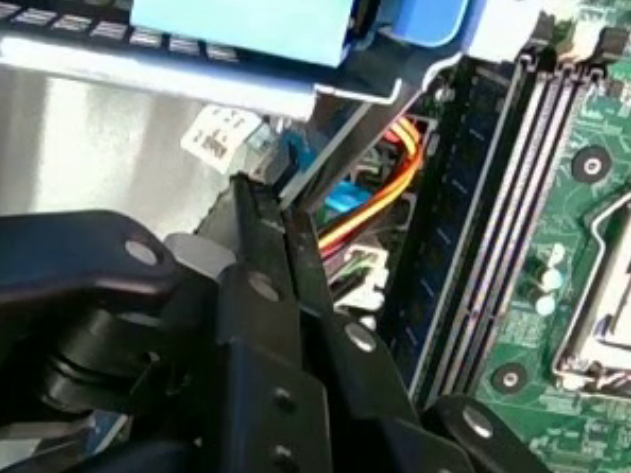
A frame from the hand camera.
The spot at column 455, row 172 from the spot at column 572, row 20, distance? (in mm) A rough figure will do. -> 53
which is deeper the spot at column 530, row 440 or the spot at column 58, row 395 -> spot at column 530, row 440
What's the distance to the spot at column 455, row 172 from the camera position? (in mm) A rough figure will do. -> 272
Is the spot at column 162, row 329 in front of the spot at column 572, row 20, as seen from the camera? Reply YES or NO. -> YES
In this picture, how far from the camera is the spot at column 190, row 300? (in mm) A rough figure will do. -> 118
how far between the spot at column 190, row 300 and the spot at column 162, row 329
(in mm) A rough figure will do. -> 9
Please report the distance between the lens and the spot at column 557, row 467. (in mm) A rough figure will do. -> 307
